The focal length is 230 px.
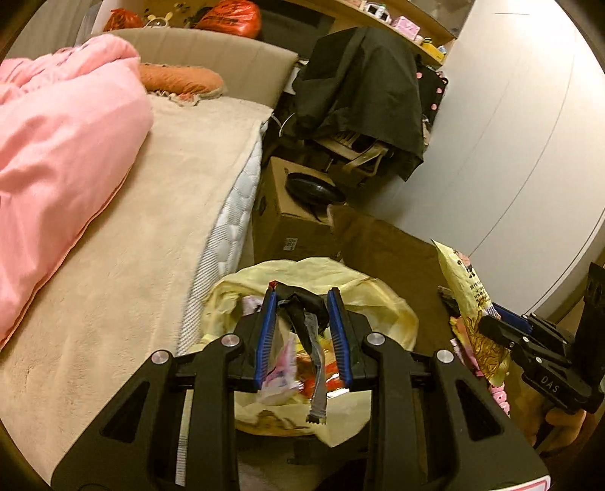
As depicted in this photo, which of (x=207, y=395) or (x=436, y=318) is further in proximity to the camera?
(x=436, y=318)

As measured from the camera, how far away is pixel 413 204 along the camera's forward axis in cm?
127.5

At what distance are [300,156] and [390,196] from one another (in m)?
0.681

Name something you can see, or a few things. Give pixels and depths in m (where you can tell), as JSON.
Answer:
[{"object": "dark crumpled wrapper", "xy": [304, 308], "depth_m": 0.119}, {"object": "open yellow trash bag", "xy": [382, 302], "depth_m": 0.260}, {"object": "pink duvet", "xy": [64, 151]}, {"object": "cardboard box", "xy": [295, 223], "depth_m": 0.758}, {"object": "draped chair", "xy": [363, 98], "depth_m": 0.788}]

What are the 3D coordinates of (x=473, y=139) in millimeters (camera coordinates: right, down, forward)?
(890, -520, 855)

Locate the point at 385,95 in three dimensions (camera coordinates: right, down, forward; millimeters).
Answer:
(347, -591, 764)

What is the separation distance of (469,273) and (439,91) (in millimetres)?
1515

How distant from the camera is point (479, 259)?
2.478 feet

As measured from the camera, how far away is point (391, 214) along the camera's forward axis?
4.795 feet

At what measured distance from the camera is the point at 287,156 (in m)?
1.488

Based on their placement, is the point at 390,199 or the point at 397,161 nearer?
the point at 397,161

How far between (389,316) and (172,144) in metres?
0.486

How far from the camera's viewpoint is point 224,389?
0.179 ft

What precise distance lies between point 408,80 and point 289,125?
0.644m

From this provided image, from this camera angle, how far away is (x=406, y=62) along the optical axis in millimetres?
704

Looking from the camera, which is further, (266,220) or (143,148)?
(266,220)

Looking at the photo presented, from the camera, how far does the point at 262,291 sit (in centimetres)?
23.9

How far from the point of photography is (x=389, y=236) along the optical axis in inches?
17.93
